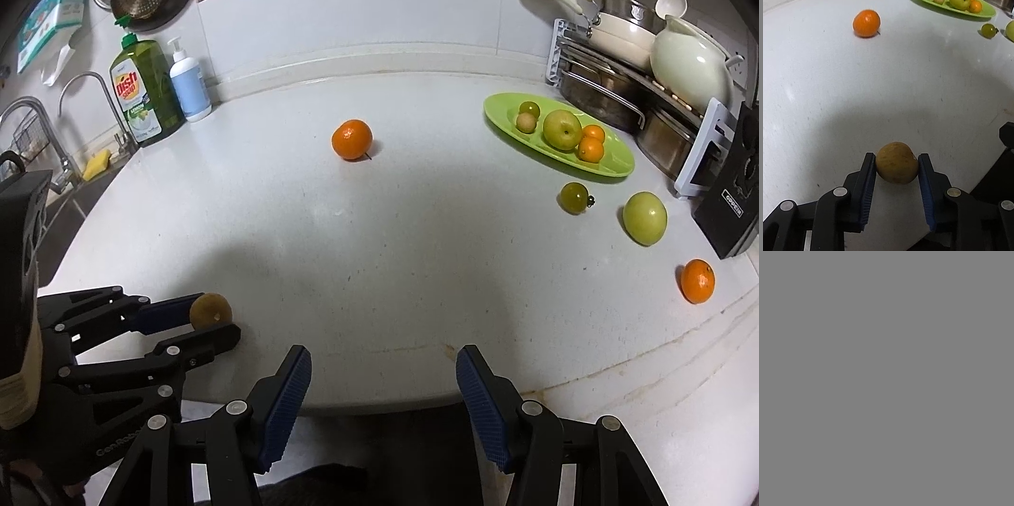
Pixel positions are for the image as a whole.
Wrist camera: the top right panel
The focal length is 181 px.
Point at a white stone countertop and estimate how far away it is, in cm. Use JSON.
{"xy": [787, 95], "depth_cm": 17.4}
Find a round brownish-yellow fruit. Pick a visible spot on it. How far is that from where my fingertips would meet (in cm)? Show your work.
Where the fingertips would meet: at (896, 159), depth ≈ 13.1 cm
Round brownish-yellow fruit: at (896, 163), depth ≈ 10.3 cm
Forward = object depth − fingertip depth = 10.3 − 13.1 = -2.8 cm
Right of the fingertips ≈ 0.0 cm
Down from the fingertips ≈ -0.5 cm
Distance = √(forward² + right² + down²) = √((-2.8)² + 0.0² + (-0.5)²) = 2.8 cm
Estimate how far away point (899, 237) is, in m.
0.106
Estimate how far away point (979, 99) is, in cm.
19.0
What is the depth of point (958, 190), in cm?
7.6
